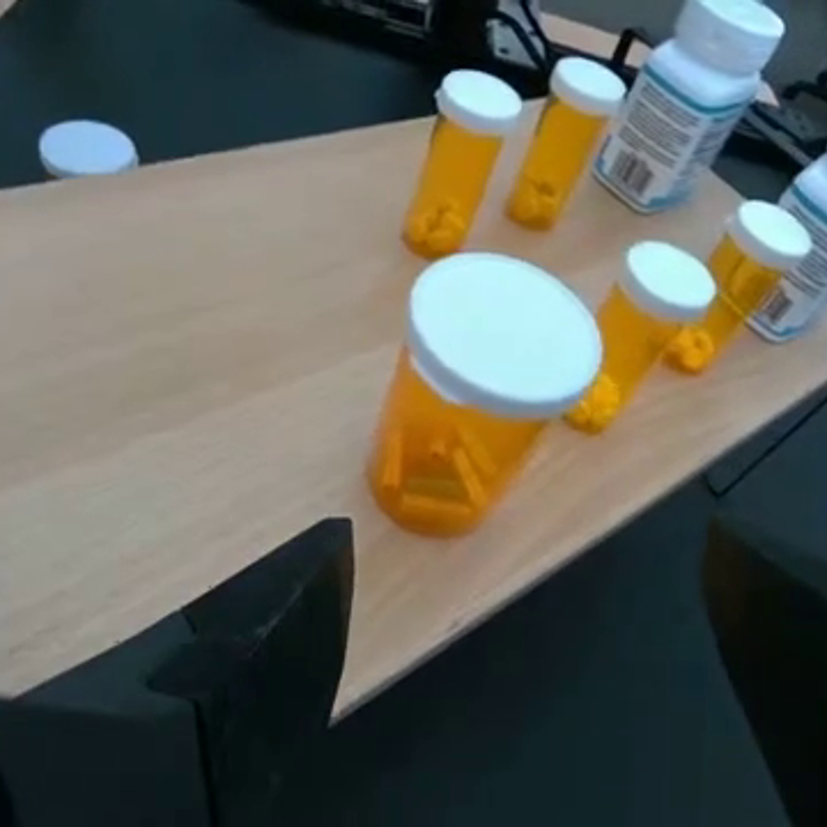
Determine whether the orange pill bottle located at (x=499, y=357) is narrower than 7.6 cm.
yes

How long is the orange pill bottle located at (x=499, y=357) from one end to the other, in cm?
~7.3 cm

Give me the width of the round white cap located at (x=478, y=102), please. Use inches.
~1.1 in

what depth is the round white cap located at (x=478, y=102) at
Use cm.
~23.1 cm

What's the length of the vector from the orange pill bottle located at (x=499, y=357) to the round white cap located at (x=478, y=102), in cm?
~11.3 cm

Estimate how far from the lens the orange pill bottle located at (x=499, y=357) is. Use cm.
~15.7 cm

